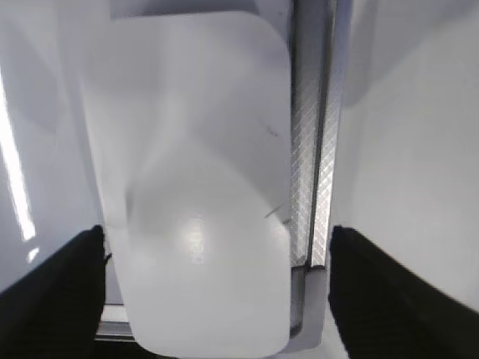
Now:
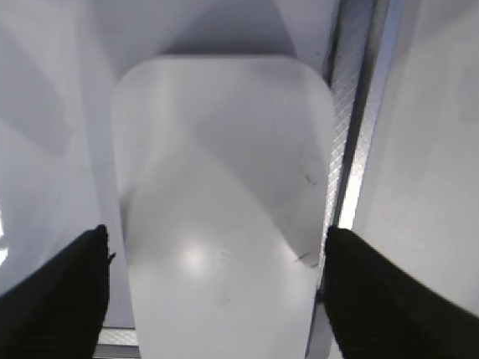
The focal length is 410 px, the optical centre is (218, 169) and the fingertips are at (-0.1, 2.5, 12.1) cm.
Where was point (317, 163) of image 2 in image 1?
[279, 117]
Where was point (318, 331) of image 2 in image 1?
[311, 306]
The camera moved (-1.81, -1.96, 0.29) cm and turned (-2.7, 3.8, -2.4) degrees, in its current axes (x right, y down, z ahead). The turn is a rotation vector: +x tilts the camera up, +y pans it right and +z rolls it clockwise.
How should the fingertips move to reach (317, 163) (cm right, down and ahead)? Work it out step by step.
Match in image 1: (279, 117)
Lens distortion: small
Without the rotation = (279, 117) rotated by (2.7, -3.8, 2.4) degrees = (254, 100)
Shift in x = 254 - 317 = -63 px
Pixels from centre = 254 - 218 = 36 px
Depth = (focal length * move right - pixels from centre * move ahead) / shift = (410 * (-1.81) - 36 * 0.29) / (-63) = (-742.1 - 10.44) / (-63) = -752.54 / (-63) = 11.9 cm
Right of the camera = (x - centre x) * depth / focal length = (317 - 218) * 11.9 / 410 = 2.9 cm
Down from the camera = (y - centre y) * depth / focal length = (163 - 169) * 11.9 / 410 = -0.2 cm
Offset = (right, down, depth) - fingertips = (2.9, -0.2, 11.9) - (-0.1, 2.5, 12.1) = (3.0, -2.7, -0.2) cm
Between the fingers? no
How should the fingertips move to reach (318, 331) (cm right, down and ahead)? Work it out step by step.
Match in image 1: (311, 306)
Lens distortion: small
Without the rotation = (311, 306) rotated by (2.7, -3.8, 2.4) degrees = (276, 286)
Shift in y = 286 - 331 = -45 px
Pixels from centre = 286 - 169 = 117 px
Depth = (focal length * move down - pixels from centre * move ahead) / shift = (410 * (-1.96) - 117 * 0.29) / (-45) = (-803.6 - 33.93) / (-45) = -837.53 / (-45) = 18.6 cm
Right of the camera = (x - centre x) * depth / focal length = (318 - 218) * 18.6 / 410 = 4.5 cm
Down from the camera = (y - centre y) * depth / focal length = (331 - 169) * 18.6 / 410 = 7.3 cm
Offset = (right, down, depth) - fingertips = (4.5, 7.3, 18.6) - (-0.1, 2.5, 12.1) = (4.6, 4.8, 6.5) cm
Between the fingers? no
